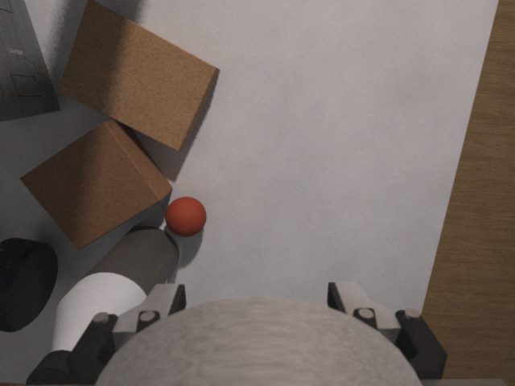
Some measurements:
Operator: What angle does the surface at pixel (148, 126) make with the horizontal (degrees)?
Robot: Around 0°.
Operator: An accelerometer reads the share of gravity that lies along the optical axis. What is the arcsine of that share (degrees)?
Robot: Around 74°.
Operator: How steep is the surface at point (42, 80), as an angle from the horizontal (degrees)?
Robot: Around 90°.
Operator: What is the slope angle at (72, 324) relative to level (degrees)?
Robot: Around 63°.
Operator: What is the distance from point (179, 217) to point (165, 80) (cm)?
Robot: Around 12.1 centimetres.
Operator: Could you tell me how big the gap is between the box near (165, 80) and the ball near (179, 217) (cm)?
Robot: Around 4.5 centimetres.
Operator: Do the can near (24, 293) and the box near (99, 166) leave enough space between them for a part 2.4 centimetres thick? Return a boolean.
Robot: True
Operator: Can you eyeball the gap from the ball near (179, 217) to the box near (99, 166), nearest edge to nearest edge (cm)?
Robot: Around 0.9 centimetres.
